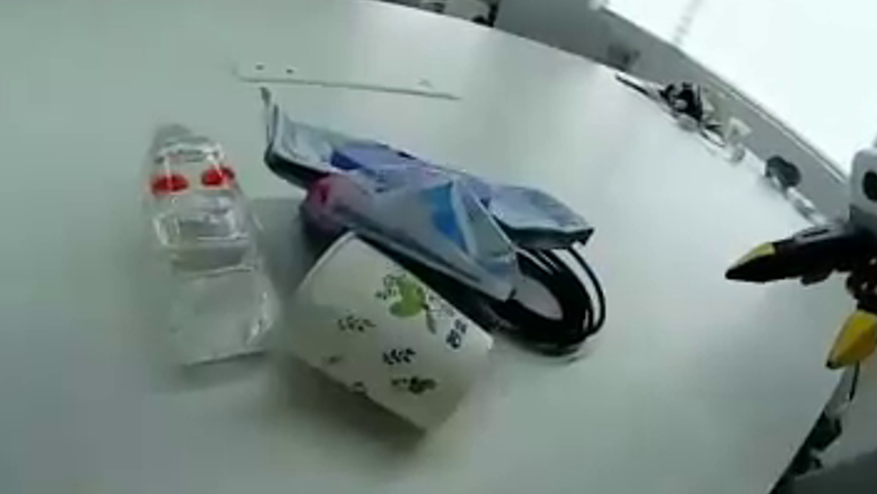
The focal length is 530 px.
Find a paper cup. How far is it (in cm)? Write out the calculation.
Pixel: (367, 320)
Endpoints: (305, 282), (468, 387)
Size in pixels = sqrt((468 - 305)^2 + (387 - 282)^2) = 194 px
True size ≈ 8.0 cm
Distance from the camera = focal length * true size / size in pixels = 530 * 8.0 / 194 = 21.9 cm
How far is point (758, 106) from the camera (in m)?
1.895
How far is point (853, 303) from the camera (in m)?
0.754
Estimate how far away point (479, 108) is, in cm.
64.7
